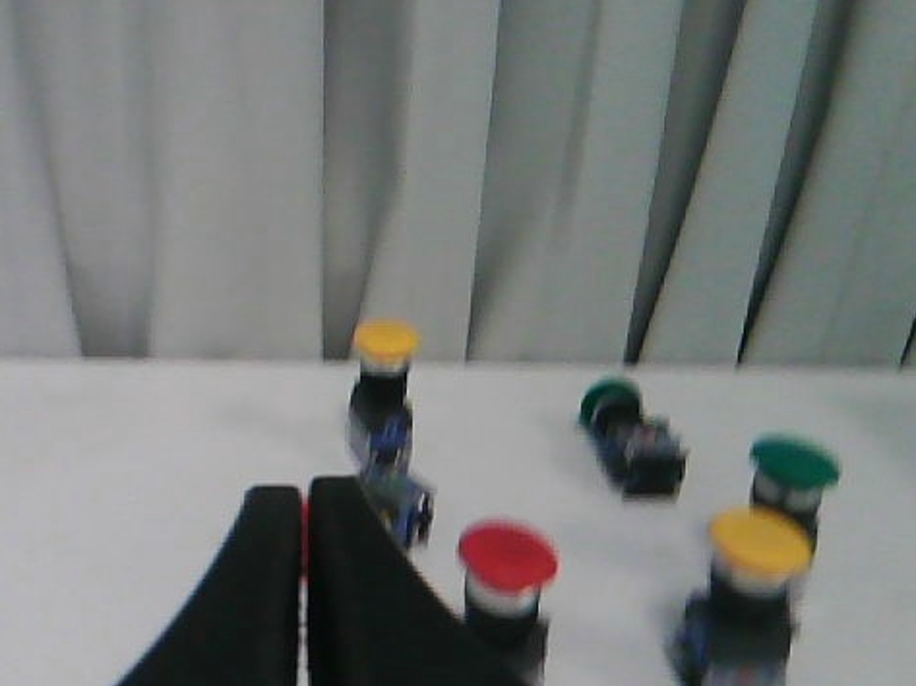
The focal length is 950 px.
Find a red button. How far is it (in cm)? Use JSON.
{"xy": [504, 553], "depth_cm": 35.9}
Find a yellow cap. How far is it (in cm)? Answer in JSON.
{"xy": [758, 541], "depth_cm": 37.5}
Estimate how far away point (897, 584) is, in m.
0.479
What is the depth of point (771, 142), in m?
0.627
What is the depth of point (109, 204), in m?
0.640
